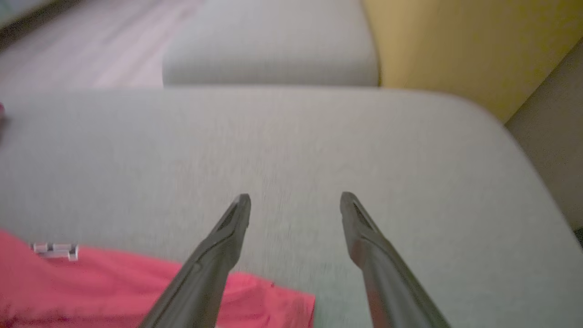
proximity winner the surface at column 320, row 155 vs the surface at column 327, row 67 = surface at column 320, row 155
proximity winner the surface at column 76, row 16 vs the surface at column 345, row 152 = surface at column 345, row 152
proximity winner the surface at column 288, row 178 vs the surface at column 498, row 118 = surface at column 288, row 178
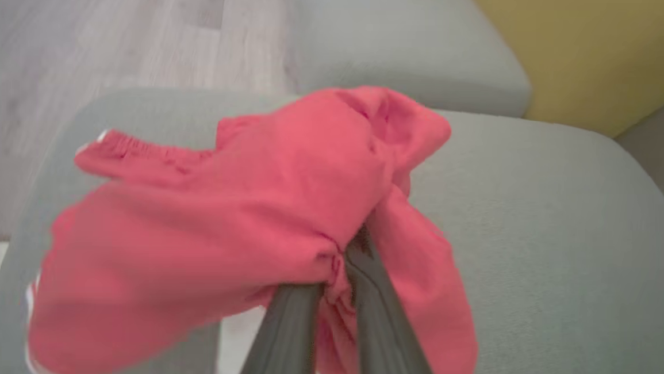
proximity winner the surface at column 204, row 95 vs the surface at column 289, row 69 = surface at column 204, row 95
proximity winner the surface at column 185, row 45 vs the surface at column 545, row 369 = surface at column 545, row 369
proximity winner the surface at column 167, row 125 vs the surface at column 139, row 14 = surface at column 167, row 125
